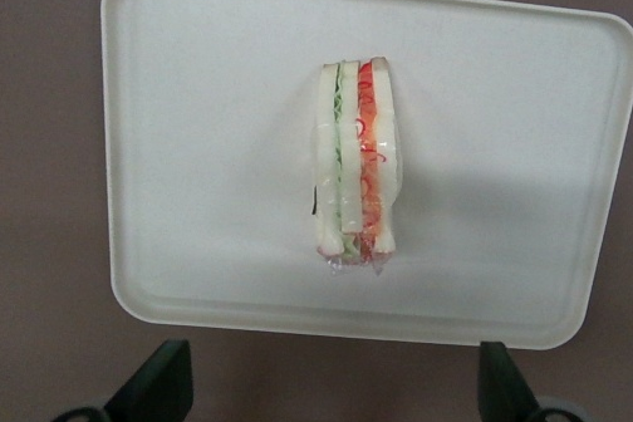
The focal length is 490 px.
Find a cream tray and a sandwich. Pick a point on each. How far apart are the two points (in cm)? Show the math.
Cream tray: at (196, 133), depth: about 35.8 cm
Sandwich: at (357, 167), depth: about 29.6 cm
Offset across the image: about 12.4 cm
Depth offset = 35.8 - 29.6 = 6.2 cm
Total distance = sqrt(offset across the image^2 + depth offset^2) = sqrt(12.4^2 + 6.2^2) = 13.9 cm
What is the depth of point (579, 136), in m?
0.367
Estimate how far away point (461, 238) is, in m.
0.385
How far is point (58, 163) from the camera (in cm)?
36.2
